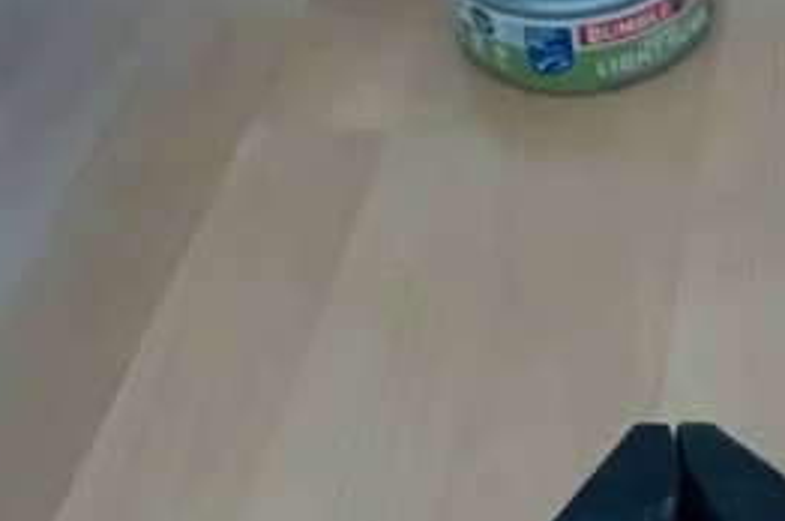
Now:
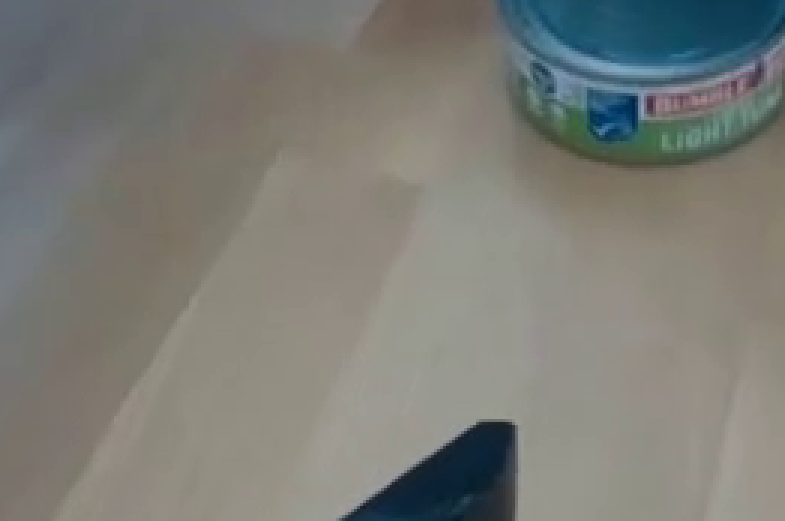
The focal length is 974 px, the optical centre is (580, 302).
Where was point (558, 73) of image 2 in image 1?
[496, 15]
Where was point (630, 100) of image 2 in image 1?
[564, 33]
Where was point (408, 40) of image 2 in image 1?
[358, 1]
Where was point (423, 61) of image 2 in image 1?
[374, 19]
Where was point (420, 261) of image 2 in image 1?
[387, 202]
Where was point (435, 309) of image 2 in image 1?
[404, 244]
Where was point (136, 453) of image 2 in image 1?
[149, 397]
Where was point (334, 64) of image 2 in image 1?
[290, 30]
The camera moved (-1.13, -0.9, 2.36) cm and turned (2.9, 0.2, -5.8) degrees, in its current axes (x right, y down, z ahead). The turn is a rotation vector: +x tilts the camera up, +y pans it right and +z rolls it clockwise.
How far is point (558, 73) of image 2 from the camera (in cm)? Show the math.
Same point in image 1: (496, 15)
Lens distortion: small
With the camera's turn undone = (496, 15) rotated by (-2.9, -0.2, 5.8) degrees = (520, 61)
Parallax in x = 520 - 558 = -38 px
Pixels from centre = 520 - 580 = -60 px
Depth = (focal length × move right - pixels from centre × move ahead) / parallax = (974 × (-1.13) - (-60) × 2.36) / (-38) = (-1100.62 - (-141.6)) / (-38) = -959.02 / (-38) = 25.2 cm
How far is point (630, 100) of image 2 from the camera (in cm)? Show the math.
Same point in image 1: (564, 33)
Lens distortion: small
With the camera's turn undone = (564, 33) rotated by (-2.9, -0.2, 5.8) degrees = (585, 85)
Parallax in x = 585 - 630 = -45 px
Pixels from centre = 585 - 580 = 5 px
Depth = (focal length × move right - pixels from centre × move ahead) / parallax = (974 × (-1.13) - 5 × 2.36) / (-45) = (-1100.62 - 11.8) / (-45) = -1112.42 / (-45) = 24.7 cm
